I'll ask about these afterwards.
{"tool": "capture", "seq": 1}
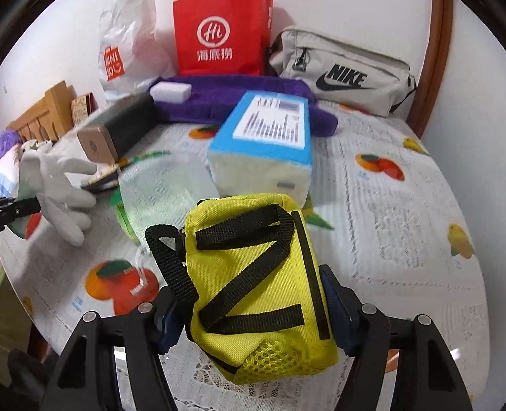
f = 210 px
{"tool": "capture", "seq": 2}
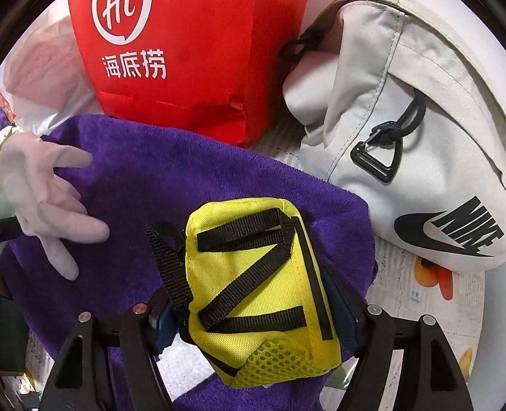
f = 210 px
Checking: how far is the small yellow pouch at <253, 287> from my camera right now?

9.1 cm

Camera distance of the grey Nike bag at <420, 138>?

8.9 cm

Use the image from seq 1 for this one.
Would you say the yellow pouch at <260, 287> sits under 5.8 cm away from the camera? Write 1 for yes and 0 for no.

0

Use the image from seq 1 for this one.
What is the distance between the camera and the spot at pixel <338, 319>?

7.3 cm

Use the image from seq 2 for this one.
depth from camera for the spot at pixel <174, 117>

16.1 cm

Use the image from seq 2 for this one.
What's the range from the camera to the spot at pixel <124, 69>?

12.9 cm

